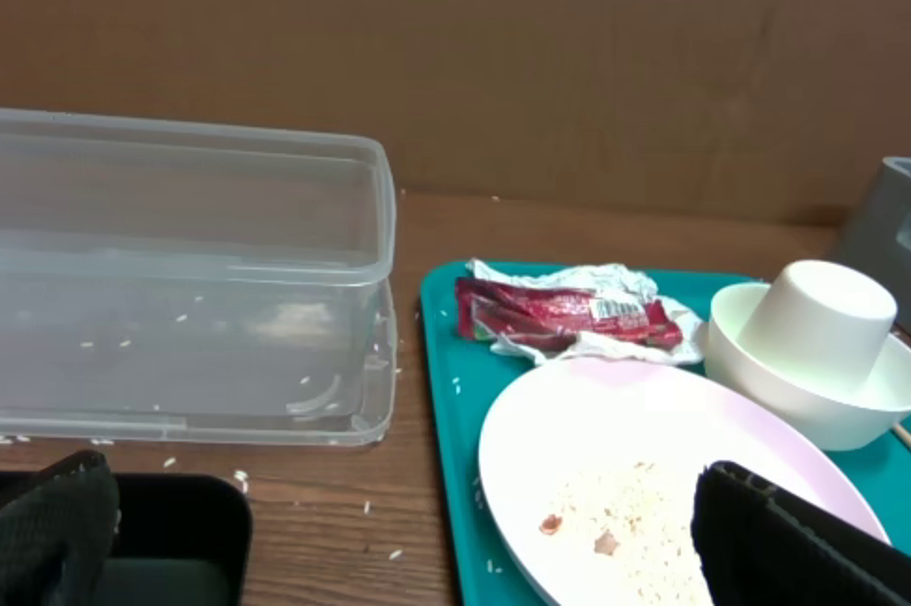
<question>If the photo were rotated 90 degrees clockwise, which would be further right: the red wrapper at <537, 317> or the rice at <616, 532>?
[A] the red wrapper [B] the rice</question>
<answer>[A] the red wrapper</answer>
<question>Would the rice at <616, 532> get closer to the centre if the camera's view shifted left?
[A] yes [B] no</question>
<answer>[B] no</answer>
